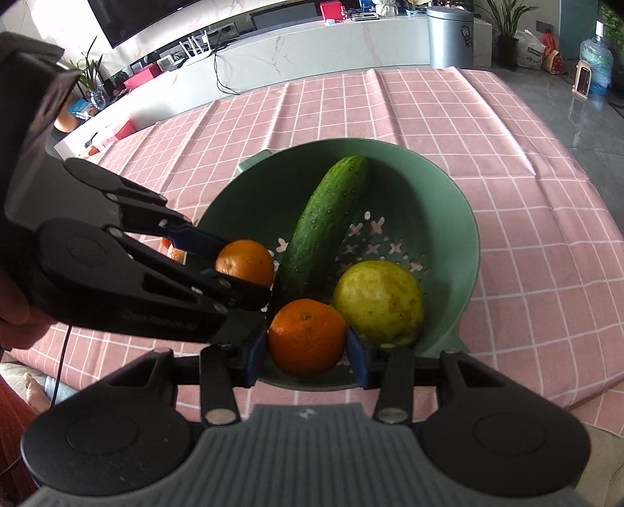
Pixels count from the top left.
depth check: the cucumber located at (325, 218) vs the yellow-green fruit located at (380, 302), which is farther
That would be the cucumber.

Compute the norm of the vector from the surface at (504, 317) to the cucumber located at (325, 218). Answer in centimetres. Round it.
roughly 17cm

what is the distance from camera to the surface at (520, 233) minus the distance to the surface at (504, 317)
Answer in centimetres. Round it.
3cm farther.

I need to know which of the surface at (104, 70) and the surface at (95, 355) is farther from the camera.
The surface at (104, 70), by depth.

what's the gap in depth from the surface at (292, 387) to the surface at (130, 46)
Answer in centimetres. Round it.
I'd say 124cm.

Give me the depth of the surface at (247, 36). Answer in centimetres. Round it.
About 141cm from the camera.

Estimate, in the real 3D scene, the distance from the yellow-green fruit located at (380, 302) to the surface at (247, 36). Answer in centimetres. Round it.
~196cm

